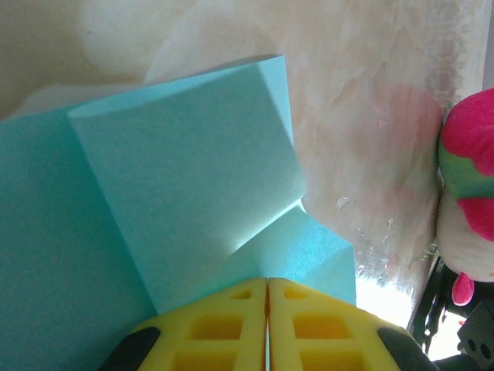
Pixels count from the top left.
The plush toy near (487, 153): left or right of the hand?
Right.
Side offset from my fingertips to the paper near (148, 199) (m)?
Left: 0.023 meters.
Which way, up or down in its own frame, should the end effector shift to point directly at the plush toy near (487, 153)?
Down.
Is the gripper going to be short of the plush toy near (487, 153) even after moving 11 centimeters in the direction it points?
Yes.
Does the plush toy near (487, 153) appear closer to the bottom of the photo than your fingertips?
No.
